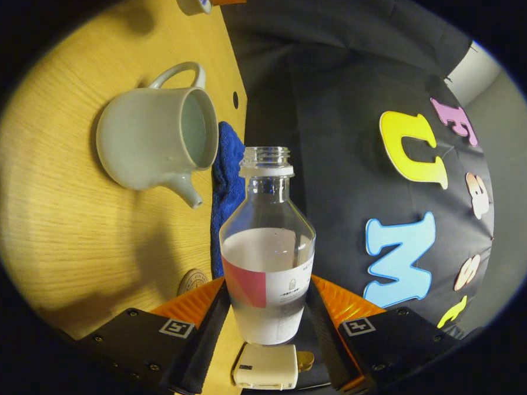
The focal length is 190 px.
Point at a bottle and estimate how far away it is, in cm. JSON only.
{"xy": [267, 234], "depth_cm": 8.9}
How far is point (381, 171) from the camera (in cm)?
50.8
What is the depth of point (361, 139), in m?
0.531
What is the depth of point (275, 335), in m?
0.107
